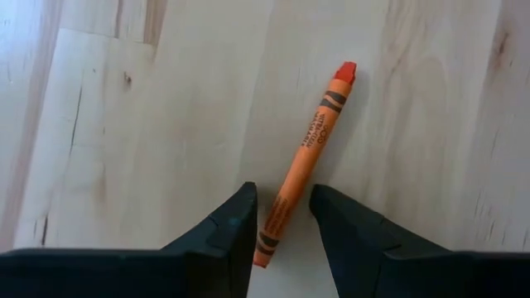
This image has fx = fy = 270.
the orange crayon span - 3 in
